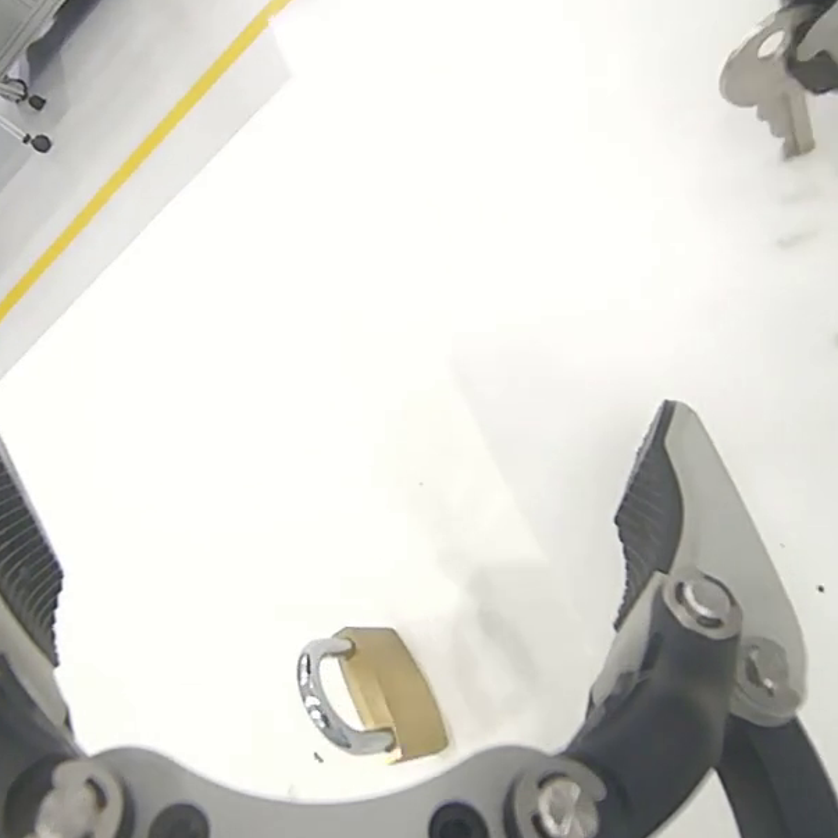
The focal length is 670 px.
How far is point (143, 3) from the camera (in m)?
2.504
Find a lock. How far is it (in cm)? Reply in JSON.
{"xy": [402, 720], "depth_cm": 21.2}
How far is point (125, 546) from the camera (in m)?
0.356
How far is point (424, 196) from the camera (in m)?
0.315
